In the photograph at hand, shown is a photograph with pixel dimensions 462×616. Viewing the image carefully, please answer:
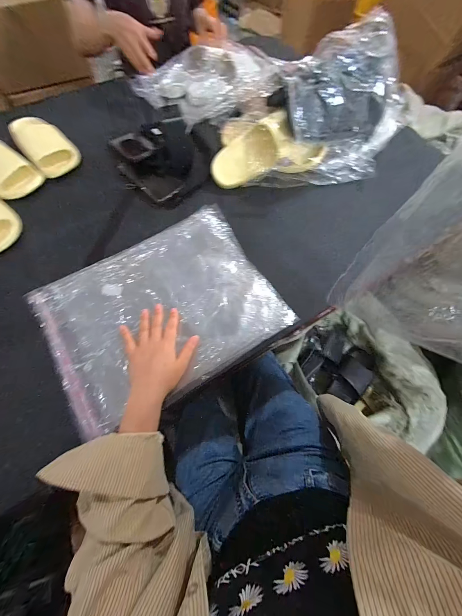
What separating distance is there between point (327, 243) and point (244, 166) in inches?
10.20

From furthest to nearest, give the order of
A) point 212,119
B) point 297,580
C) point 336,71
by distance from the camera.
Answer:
1. point 212,119
2. point 336,71
3. point 297,580

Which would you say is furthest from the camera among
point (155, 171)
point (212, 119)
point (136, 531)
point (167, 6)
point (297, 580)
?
point (167, 6)

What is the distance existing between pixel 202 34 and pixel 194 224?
0.935 metres

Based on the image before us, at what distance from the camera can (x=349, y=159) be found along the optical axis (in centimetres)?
58.6

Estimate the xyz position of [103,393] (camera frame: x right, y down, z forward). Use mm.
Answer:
(-210, 140, 398)

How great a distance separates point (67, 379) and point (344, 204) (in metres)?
0.640

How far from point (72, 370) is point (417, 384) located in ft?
3.126

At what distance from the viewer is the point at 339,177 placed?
1.928 ft

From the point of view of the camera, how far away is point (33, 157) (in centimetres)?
61.2

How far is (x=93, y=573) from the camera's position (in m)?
0.279

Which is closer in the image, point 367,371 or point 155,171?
point 155,171

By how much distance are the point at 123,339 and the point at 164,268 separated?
15.6 centimetres

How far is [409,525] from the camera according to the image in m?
0.263

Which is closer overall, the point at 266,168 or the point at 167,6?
the point at 266,168

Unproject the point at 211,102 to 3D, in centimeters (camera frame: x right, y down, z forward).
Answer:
(-5.7, -59.0, 69.5)

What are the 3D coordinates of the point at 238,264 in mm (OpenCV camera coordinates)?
(15, -88, 490)

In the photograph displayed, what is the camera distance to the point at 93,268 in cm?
48.4

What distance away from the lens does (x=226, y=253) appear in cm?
49.5

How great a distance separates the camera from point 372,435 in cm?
35.8

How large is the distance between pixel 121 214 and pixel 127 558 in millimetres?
614

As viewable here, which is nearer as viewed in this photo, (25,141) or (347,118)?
(347,118)

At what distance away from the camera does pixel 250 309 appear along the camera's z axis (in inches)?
17.90
